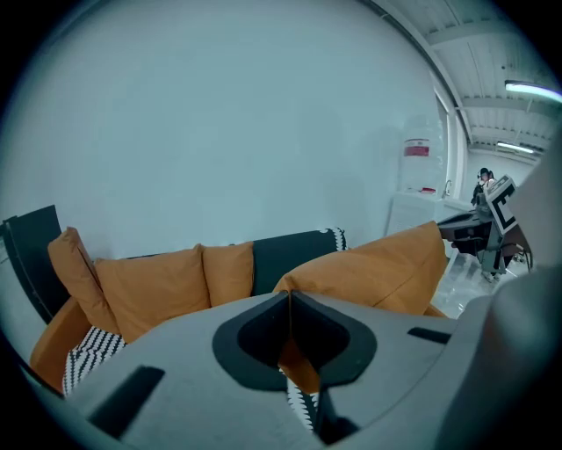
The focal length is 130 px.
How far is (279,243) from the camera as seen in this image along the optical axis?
55.1 centimetres

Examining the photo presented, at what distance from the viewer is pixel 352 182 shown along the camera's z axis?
61.0 cm

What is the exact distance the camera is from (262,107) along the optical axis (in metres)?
0.395

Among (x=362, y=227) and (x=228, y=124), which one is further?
(x=362, y=227)

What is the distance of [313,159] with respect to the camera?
51.9 centimetres

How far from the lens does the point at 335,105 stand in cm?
45.8

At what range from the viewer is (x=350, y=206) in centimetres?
65.2

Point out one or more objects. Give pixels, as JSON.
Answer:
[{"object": "cushion", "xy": [378, 268]}]

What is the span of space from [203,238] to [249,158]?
364 mm

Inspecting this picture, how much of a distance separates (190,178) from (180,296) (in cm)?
39.8

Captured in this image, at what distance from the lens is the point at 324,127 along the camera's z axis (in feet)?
1.586

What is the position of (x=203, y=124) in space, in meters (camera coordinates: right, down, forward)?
(-0.284, -0.354, 0.359)

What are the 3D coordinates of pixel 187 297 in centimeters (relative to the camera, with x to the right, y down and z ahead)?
(-29.8, 22.5, 32.7)

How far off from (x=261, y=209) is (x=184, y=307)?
0.438 meters

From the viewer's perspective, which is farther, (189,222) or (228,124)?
(189,222)

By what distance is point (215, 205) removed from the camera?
468 millimetres

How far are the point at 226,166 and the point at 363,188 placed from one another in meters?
0.670

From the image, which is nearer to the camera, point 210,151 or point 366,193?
point 210,151
